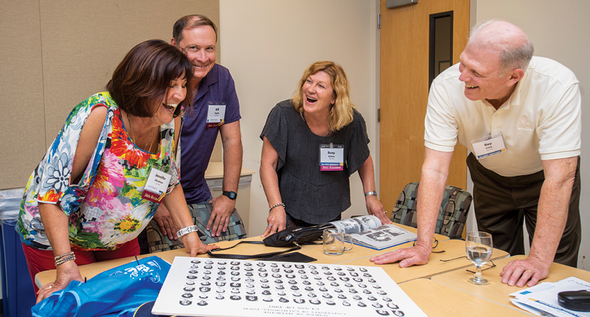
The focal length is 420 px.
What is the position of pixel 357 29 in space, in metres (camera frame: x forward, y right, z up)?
(4.57, 0.69, 1.42)

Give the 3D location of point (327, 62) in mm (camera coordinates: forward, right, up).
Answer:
(2441, 189, 566)

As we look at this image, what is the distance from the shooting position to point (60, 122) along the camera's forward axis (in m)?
2.81

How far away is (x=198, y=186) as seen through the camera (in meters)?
2.36

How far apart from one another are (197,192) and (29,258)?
92 cm

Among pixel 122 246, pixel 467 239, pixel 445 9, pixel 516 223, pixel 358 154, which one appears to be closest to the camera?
pixel 467 239

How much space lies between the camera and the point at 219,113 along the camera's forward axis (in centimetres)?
234

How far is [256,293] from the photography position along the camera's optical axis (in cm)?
102

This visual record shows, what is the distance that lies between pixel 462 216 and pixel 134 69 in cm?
175

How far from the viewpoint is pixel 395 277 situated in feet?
4.46

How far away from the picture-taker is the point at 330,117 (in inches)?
95.7

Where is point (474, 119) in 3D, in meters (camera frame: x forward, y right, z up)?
(1.72, 0.74, 0.16)

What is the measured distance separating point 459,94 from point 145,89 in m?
1.21

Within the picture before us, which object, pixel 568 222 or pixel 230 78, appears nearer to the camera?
pixel 568 222

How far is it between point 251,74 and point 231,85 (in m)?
1.39

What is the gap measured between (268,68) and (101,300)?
10.2ft

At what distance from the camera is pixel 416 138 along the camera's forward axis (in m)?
4.27

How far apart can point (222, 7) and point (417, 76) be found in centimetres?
203

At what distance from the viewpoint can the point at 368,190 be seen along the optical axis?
8.09 ft

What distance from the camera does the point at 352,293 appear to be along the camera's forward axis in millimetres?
1078

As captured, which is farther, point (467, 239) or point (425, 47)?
point (425, 47)

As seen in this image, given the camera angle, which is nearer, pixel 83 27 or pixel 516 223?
pixel 516 223

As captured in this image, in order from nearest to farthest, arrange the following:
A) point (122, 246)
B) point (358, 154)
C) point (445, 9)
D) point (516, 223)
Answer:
1. point (122, 246)
2. point (516, 223)
3. point (358, 154)
4. point (445, 9)
